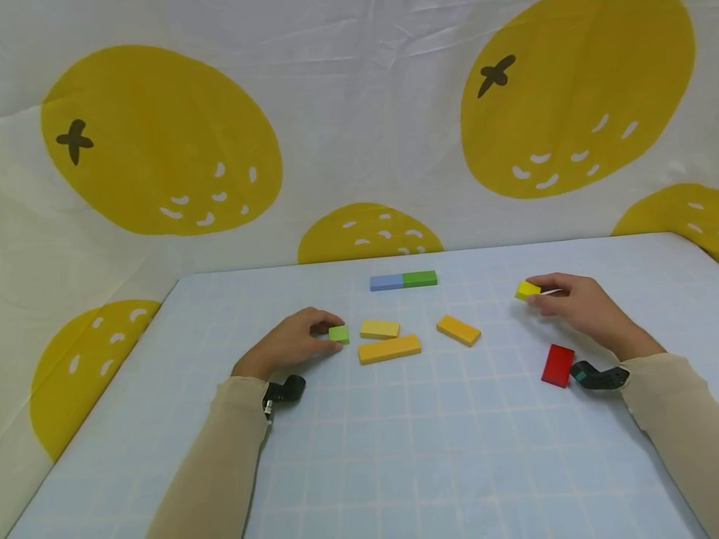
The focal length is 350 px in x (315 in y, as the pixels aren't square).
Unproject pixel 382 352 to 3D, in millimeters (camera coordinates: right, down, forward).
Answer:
(34, 135, 507)

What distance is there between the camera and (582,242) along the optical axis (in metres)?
0.658

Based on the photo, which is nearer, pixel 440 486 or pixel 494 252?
pixel 440 486

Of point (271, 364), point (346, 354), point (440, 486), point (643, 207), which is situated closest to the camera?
point (440, 486)

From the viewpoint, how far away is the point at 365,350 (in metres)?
0.515

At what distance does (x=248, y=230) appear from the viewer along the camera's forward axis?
0.681 m

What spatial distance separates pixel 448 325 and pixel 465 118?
1.170 ft

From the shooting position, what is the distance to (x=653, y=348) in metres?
0.364

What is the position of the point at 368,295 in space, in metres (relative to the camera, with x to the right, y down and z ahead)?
(0.016, 0.051, 0.624)

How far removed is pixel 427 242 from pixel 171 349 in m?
0.502

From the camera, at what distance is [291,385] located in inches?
18.97

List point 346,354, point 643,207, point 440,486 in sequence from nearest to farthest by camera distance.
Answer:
point 440,486
point 346,354
point 643,207

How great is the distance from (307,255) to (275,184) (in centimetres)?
17.5

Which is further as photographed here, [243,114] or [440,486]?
[243,114]

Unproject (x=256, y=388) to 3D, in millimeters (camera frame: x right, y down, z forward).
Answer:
(-121, 157, 417)

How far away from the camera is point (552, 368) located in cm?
44.3

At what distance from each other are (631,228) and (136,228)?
36.84 inches

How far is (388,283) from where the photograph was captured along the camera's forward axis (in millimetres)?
642

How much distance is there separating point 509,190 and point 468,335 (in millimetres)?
301

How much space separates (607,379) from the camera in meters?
0.389

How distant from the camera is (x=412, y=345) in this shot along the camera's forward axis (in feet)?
1.674

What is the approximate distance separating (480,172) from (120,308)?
645 millimetres
